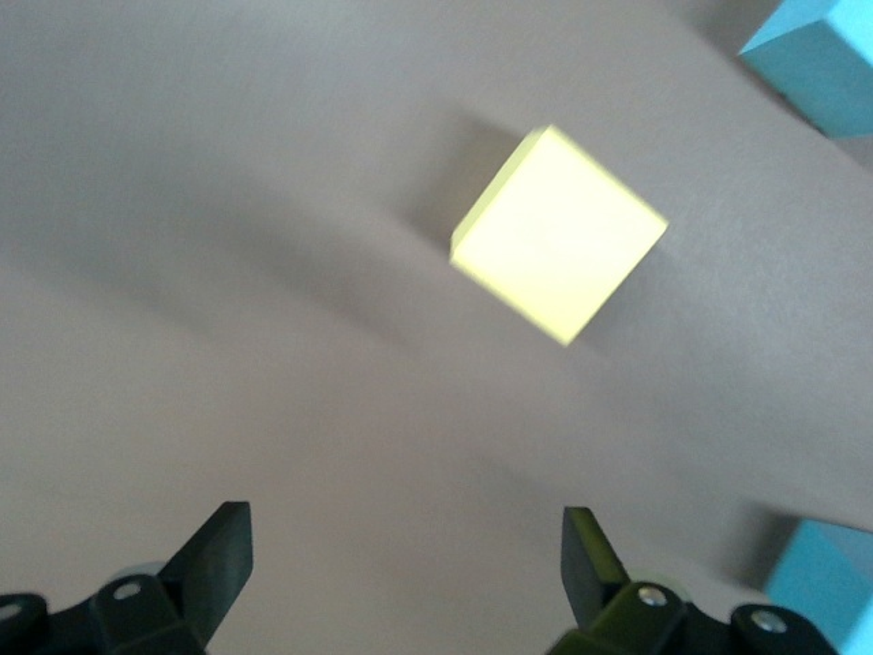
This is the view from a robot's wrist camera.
Question: If only the left half of the picture were blacked out, would the light blue block seen at (x=823, y=573) be mostly blacked out too?
Answer: No.

Question: Seen from the camera, does reaching the matte yellow foam cube seen at (x=555, y=231) from its left put the hand between the light blue block seen at (x=823, y=573) and the matte yellow foam cube seen at (x=555, y=231)?
Answer: No.

